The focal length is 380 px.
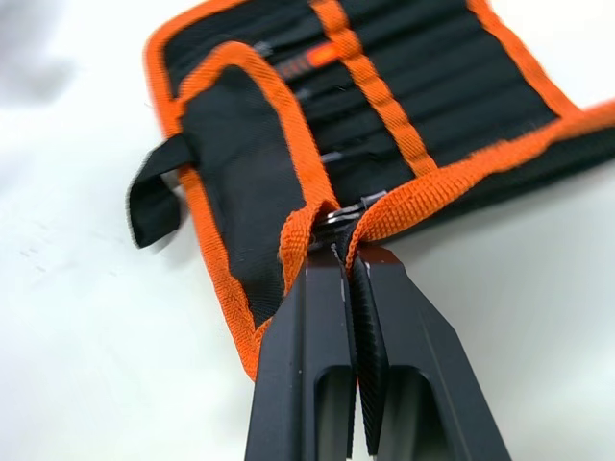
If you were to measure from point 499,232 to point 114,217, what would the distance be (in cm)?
17.5

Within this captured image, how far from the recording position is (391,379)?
0.199 feet

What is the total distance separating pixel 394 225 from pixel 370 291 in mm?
29

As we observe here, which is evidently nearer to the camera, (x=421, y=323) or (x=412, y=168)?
(x=421, y=323)

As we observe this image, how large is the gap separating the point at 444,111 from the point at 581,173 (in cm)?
6.0

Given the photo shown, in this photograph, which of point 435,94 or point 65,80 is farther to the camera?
point 65,80

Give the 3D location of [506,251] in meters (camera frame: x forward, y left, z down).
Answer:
(0.148, -0.078, 0.010)

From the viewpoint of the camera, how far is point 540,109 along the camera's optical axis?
6.02 inches

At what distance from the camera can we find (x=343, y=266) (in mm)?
79

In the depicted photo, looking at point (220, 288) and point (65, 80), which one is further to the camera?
point (65, 80)

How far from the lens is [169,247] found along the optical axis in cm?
17.7

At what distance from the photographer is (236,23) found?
0.586 ft

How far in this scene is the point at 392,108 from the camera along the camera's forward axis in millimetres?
159

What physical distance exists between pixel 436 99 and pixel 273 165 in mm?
75

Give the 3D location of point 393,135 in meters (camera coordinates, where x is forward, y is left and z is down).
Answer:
(0.156, -0.035, -0.037)

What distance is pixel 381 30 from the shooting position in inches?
6.61

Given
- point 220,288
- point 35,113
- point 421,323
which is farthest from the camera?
point 35,113

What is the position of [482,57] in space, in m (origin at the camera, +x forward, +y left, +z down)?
(0.163, -0.076, -0.073)

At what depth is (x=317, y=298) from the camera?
0.069 metres

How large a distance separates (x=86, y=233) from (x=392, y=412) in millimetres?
175

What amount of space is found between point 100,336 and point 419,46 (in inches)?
7.58

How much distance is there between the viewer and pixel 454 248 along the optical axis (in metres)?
0.150

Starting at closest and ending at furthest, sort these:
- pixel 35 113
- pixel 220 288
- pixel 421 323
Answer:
pixel 421 323
pixel 220 288
pixel 35 113
